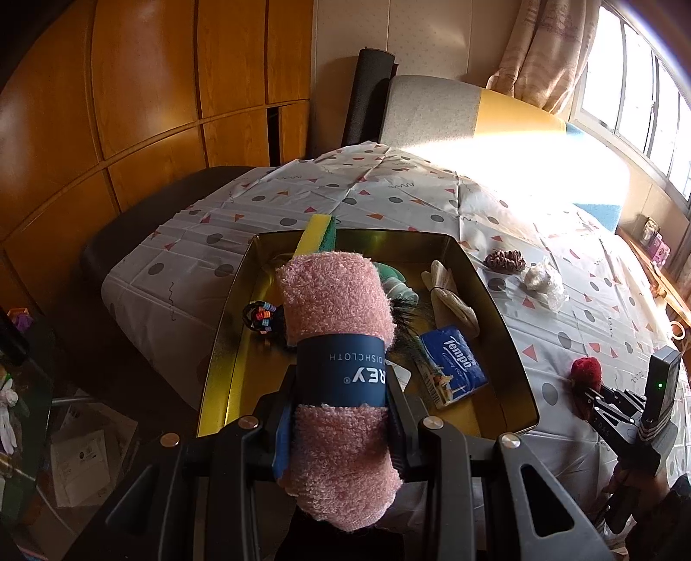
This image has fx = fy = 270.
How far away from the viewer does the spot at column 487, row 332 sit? Approx. 26.4 cm.
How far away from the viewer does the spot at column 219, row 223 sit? Approx. 45.9 cm.
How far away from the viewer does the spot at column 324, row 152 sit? Approx. 136.8 cm.
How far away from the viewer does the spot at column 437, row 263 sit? Approx. 31.7 cm.
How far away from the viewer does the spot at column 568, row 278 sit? Approx. 40.0 cm.
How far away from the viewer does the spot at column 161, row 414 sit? Approx. 62.6 cm.
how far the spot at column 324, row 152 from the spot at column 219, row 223 Approx. 116.5 cm.
